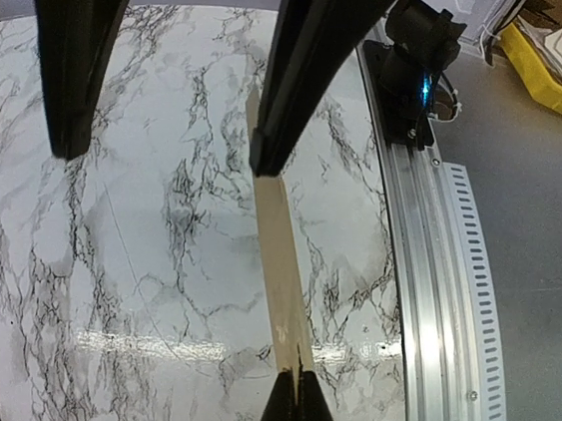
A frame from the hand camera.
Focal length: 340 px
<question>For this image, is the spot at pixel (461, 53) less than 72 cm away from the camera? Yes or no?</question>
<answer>yes</answer>
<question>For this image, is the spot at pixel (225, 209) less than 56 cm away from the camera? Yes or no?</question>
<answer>yes</answer>
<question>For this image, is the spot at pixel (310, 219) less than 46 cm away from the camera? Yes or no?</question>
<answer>yes</answer>
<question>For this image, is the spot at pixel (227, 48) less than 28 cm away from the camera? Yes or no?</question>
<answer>no</answer>
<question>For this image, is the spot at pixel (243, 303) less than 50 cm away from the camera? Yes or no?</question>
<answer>yes</answer>
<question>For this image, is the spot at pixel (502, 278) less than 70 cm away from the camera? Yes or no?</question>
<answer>yes</answer>
